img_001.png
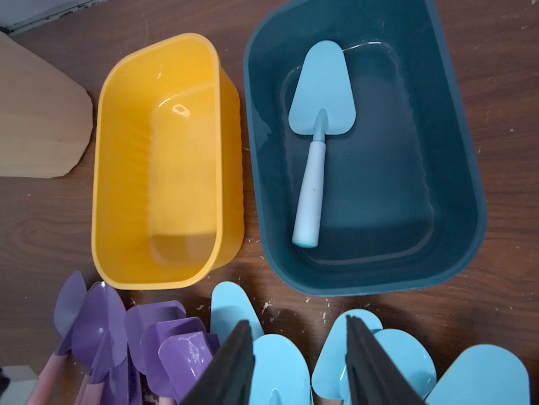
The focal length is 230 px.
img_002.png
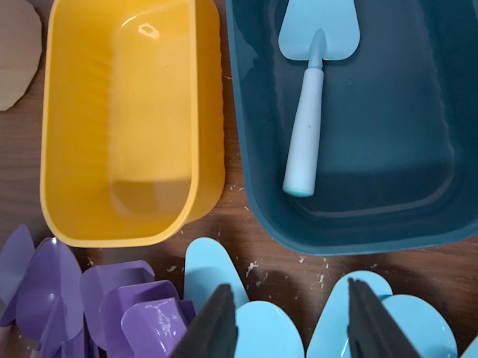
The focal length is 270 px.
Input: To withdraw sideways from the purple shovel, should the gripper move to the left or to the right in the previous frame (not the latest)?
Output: right
